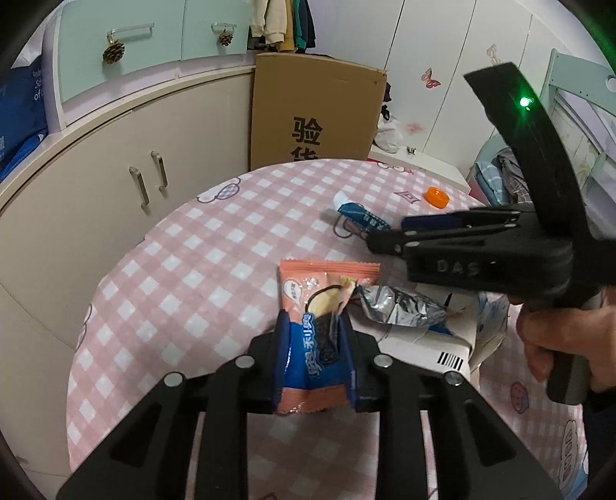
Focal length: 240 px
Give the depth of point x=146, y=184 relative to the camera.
16 inches
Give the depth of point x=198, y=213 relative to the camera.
7 inches
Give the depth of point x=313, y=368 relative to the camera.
4 inches
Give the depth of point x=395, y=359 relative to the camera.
3 inches
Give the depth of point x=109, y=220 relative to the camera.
13 inches
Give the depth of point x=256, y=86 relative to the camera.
25 inches
